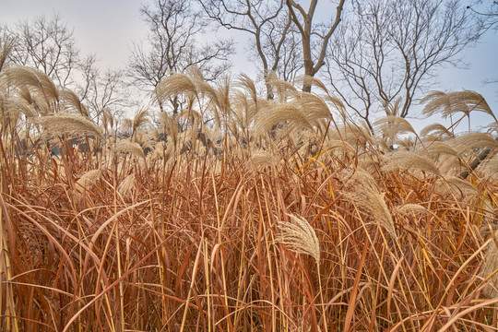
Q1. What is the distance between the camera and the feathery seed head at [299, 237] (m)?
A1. 1.54 meters

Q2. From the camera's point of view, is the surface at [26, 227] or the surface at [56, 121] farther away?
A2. the surface at [26, 227]

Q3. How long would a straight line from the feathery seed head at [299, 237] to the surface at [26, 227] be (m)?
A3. 1.69 meters

